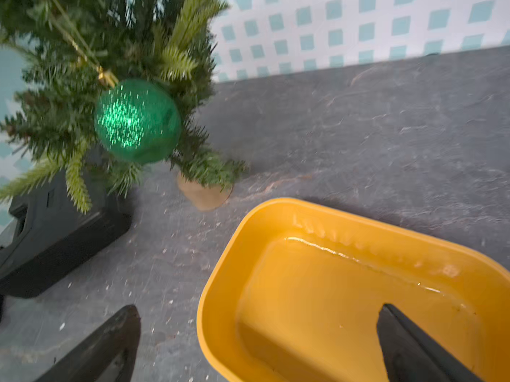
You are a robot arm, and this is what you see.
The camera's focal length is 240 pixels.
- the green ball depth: 0.168 metres
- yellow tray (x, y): (332,275)
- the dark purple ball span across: No dark purple ball visible
